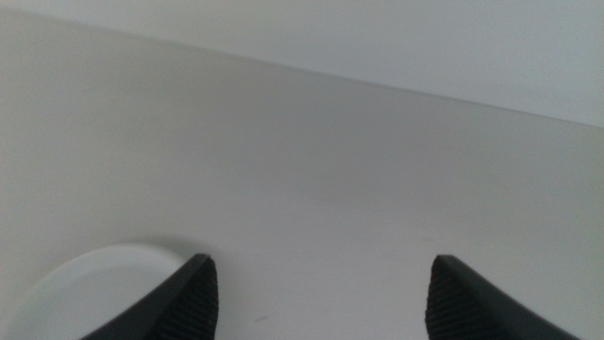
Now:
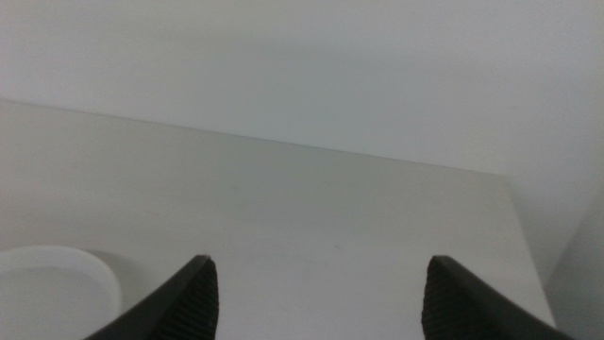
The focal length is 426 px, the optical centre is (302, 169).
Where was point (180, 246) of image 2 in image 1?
[254, 249]
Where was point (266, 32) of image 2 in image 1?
out of view
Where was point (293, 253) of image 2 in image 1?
[372, 257]
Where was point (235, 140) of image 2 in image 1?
[300, 101]
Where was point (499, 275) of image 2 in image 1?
[602, 284]
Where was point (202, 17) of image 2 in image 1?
out of view
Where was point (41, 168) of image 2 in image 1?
[104, 151]
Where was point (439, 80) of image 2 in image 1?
[556, 33]
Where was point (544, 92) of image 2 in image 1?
out of view
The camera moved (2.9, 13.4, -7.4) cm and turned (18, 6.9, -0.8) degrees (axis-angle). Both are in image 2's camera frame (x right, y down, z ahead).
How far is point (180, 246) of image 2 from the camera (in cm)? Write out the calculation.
In image 1: (254, 249)
Lens distortion: small
Corrected for the turn = (254, 249) rotated by (-18, -6.9, 0.8) degrees = (189, 404)
Disparity in y = 404 − 246 = 158 px
Pixels from centre = 404 − 169 = 235 px
Depth = (focal length × move down − pixels from centre × move ahead) ÷ disparity = (426 × 13.4 − 235 × (-7.4)) ÷ 158 = (5708.4 − (-1739)) ÷ 158 = 7447.4 ÷ 158 = 47.1 cm
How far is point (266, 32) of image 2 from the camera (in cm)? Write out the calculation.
In image 1: out of view, so can't triangulate
Depth by eye ≈ 59.9 cm
